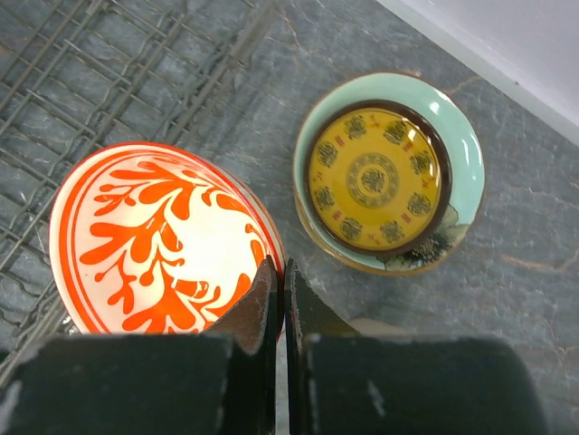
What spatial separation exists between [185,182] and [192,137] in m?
0.200

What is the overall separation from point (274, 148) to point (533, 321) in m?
0.354

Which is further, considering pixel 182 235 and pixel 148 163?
pixel 182 235

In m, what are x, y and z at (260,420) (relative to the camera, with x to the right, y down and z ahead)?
(-0.005, 0.036, 0.062)

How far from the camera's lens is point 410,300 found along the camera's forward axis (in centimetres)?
38.1

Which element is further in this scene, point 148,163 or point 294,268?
point 148,163

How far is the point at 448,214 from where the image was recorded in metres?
0.361

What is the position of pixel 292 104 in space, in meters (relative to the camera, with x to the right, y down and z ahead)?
(0.005, -0.119, 0.369)

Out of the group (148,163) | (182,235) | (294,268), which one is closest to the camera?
(294,268)

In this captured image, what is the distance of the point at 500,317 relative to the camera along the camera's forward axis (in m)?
0.396

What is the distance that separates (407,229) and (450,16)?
0.804 ft

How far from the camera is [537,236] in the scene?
40.7 cm

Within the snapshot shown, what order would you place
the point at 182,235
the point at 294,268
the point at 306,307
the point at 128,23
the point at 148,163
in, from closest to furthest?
the point at 306,307 → the point at 294,268 → the point at 148,163 → the point at 182,235 → the point at 128,23

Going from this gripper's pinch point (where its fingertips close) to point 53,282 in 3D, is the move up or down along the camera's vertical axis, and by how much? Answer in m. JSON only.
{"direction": "down", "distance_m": 0.039}

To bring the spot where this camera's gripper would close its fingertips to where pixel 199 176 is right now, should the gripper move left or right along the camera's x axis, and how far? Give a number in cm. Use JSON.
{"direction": "left", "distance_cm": 3.8}

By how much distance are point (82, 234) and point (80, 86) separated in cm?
24.1

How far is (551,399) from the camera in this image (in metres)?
0.403

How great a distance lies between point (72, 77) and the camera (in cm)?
33.8

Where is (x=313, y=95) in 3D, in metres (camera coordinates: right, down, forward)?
(0.027, -0.129, 0.373)

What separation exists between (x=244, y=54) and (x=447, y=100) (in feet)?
0.694

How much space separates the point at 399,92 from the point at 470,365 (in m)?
0.355

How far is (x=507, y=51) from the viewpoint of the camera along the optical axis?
39.2 centimetres

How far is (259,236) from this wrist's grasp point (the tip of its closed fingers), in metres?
0.025

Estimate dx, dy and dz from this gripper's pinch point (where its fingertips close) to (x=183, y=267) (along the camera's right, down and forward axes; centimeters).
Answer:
(-5.3, 0.5, 3.5)

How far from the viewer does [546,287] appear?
0.407 metres

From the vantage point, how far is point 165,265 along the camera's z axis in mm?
185

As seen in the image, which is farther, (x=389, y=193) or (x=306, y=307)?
(x=389, y=193)
